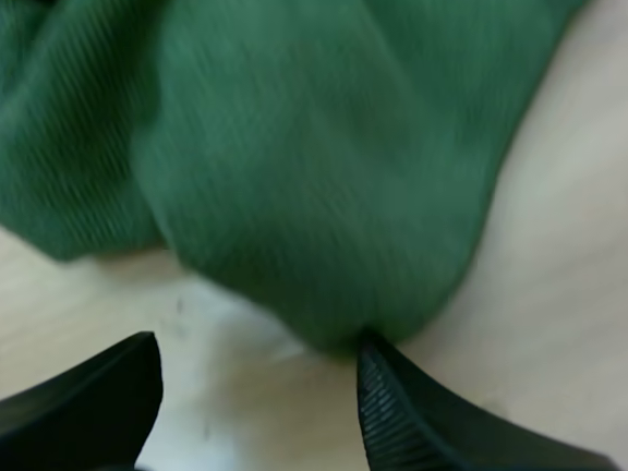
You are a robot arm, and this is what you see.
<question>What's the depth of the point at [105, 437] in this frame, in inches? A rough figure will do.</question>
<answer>4 inches.</answer>
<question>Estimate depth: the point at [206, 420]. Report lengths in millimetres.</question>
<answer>147 millimetres.</answer>
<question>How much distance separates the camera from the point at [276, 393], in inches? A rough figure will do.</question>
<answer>6 inches.</answer>
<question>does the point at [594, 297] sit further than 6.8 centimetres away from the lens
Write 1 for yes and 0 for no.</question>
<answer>1</answer>
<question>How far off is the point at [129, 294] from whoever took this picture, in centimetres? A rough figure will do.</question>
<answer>16 centimetres.</answer>
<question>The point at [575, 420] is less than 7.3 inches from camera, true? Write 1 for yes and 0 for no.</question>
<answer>1</answer>
